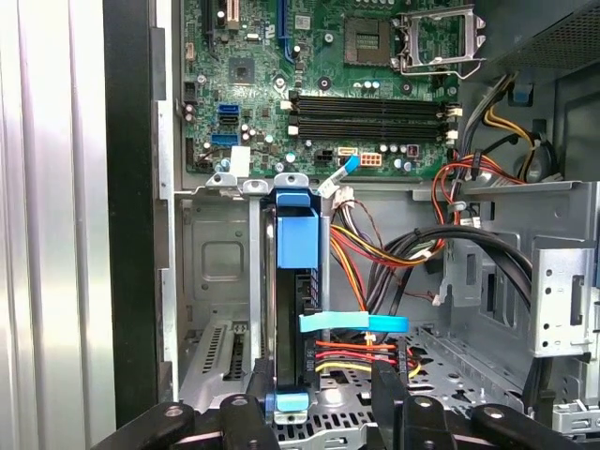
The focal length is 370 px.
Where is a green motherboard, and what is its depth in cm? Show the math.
Location: (245, 63)
Edge pixels: (183, 89), (457, 89)
Span in pixels = 457 - 183 = 274 px
Real span ~ 24.4 cm
Depth = focal length * real span / span in pixels = 370 * 24.4 / 274 = 32.9 cm
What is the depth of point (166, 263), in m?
0.17
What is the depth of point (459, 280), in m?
0.31
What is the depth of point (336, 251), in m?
0.28
